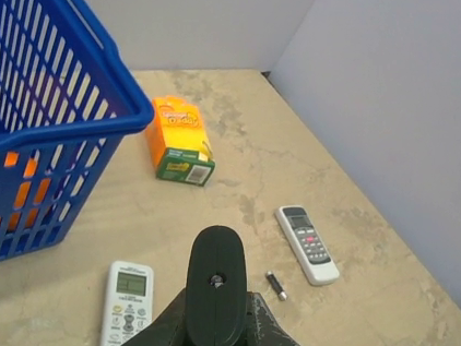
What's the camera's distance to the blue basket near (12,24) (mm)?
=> About 430 mm.
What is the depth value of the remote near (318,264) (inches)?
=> About 24.2 in.
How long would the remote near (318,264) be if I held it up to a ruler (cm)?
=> About 13.3 cm.
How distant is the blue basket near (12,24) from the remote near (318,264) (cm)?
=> About 46.8 cm.
